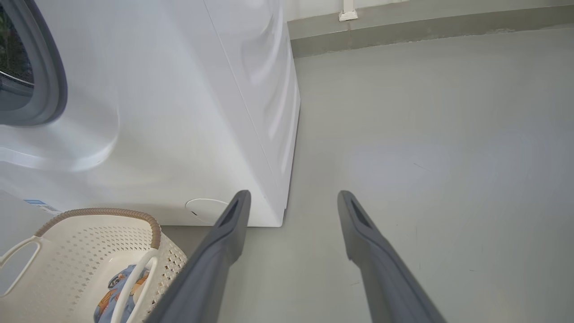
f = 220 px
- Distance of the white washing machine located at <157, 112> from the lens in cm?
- 21.1 centimeters.
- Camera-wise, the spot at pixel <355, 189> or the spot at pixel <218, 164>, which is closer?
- The spot at pixel <218, 164>.
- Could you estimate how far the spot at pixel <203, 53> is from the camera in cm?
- 18.1 centimeters.
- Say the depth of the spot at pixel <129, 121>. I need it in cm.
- 22.4 centimeters.
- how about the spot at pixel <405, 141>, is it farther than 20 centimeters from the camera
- Yes.
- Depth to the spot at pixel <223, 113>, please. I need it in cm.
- 21.2 centimeters.
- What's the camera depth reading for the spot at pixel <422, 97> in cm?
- 57.0 centimeters.
